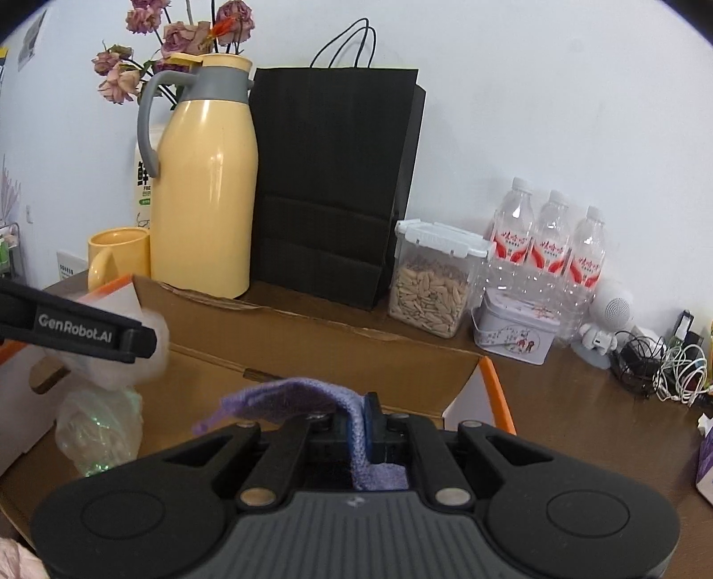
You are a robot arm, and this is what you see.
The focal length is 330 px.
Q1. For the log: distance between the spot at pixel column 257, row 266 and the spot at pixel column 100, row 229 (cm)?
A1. ~67.5cm.

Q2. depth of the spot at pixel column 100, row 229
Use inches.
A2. ~28.5in.

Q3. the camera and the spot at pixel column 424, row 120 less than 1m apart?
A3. Yep.

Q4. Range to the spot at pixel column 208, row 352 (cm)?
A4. ~28.3cm.

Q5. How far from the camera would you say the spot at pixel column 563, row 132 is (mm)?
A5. ~371mm.

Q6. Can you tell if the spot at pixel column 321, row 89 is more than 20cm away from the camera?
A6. Yep.

